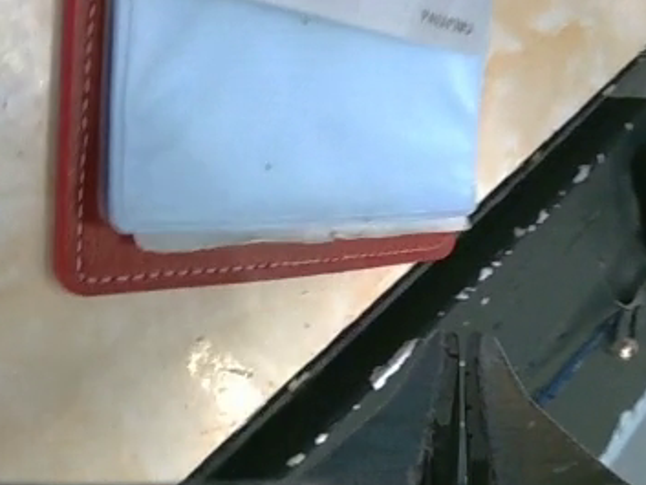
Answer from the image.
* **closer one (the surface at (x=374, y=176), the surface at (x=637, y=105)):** surface at (x=374, y=176)
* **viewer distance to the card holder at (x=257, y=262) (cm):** 17
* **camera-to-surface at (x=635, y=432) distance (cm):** 31
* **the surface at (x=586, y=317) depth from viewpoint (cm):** 27
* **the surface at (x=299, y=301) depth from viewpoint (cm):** 18
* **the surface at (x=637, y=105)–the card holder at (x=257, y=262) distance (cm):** 17
